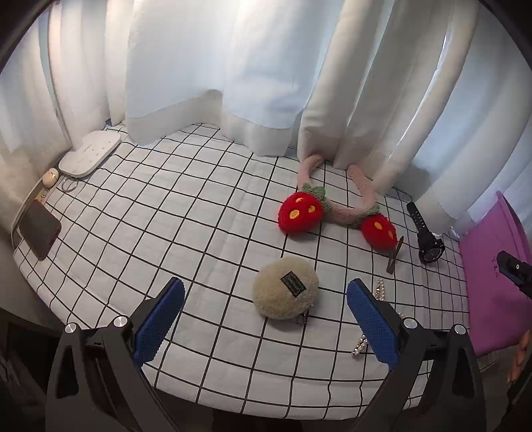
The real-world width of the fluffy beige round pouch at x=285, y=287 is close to seven centimetres.
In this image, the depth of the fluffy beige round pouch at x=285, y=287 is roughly twenty centimetres.
